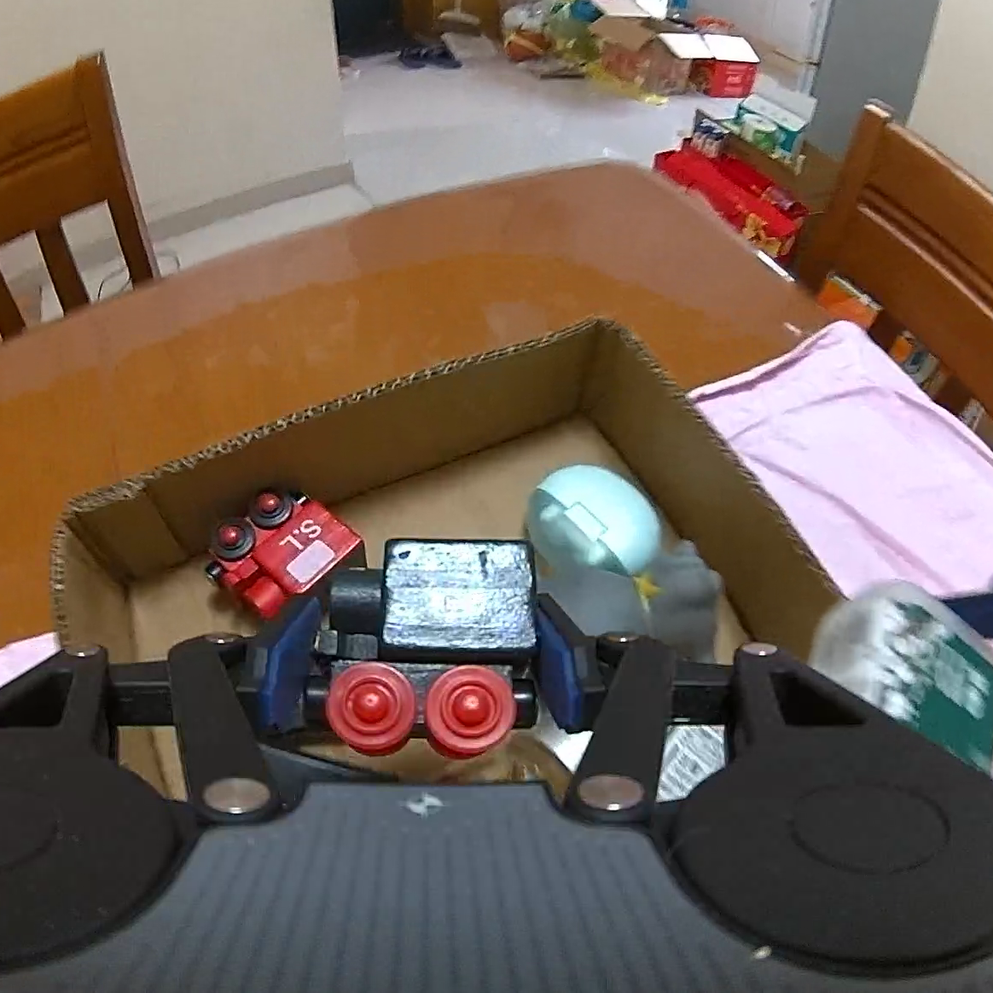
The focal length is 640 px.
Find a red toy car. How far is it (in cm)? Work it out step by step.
Pixel: (271, 555)
Endpoints: (231, 591), (330, 513)
Span in pixels = sqrt((330 - 231)**2 + (591 - 513)**2) = 126 px
Real span ~ 5.0 cm
Distance = focal length * real span / span in pixels = 640 * 5.0 / 126 = 25.4 cm
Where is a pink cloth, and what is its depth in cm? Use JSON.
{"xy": [883, 482], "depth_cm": 29.5}
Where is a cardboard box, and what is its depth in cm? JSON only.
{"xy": [442, 451], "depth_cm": 28.8}
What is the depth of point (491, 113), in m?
2.339
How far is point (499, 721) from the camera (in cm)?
11.5
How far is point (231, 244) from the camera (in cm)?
177.1
